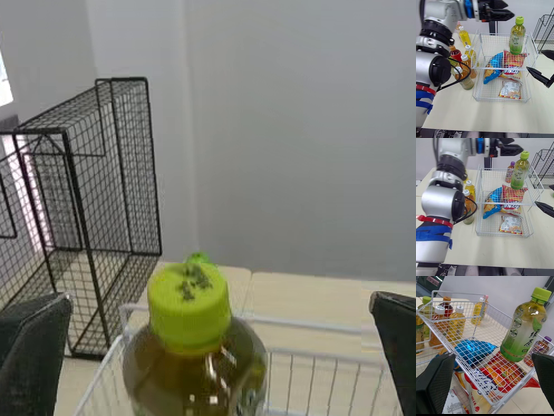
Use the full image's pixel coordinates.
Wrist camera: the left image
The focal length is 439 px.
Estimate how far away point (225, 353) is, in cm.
17.2
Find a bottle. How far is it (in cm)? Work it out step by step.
Location: (195, 408)
Edge pixels: (127, 393), (265, 393)
Size in the image = 265 - 127 = 138 px
Physical size: about 5.8 cm
Distance from the camera = focal length * physical size / size in the image = 439 * 5.8 / 138 = 18.5 cm
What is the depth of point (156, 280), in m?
0.17
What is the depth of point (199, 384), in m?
0.17
